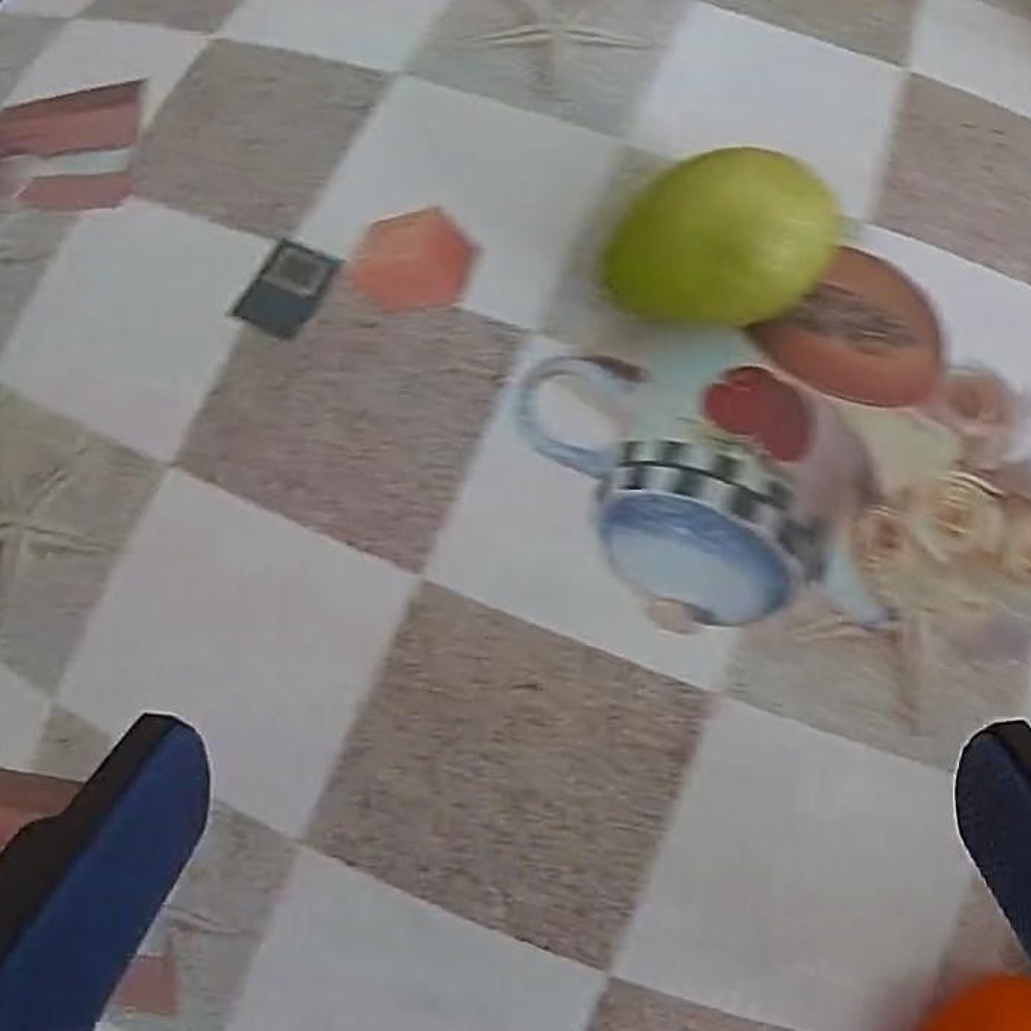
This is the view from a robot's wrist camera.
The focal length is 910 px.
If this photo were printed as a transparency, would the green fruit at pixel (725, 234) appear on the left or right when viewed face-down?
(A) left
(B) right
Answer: A
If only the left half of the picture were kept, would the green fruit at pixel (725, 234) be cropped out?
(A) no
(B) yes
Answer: B
